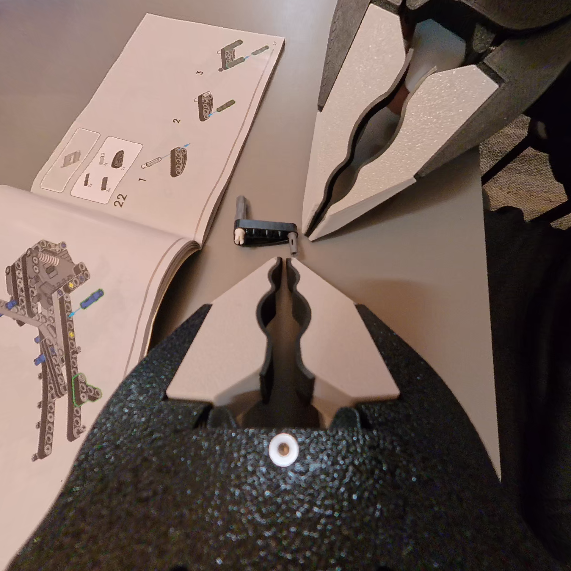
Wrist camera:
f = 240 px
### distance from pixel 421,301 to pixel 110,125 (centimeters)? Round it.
Somewhere around 25 cm.

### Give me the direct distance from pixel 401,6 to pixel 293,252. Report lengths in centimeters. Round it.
About 12 cm apart.

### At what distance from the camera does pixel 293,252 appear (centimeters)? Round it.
Approximately 15 cm.

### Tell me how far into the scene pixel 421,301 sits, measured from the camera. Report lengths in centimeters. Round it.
15 cm.

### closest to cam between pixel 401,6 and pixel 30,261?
Closer: pixel 401,6

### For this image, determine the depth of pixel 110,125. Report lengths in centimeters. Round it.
18 cm.

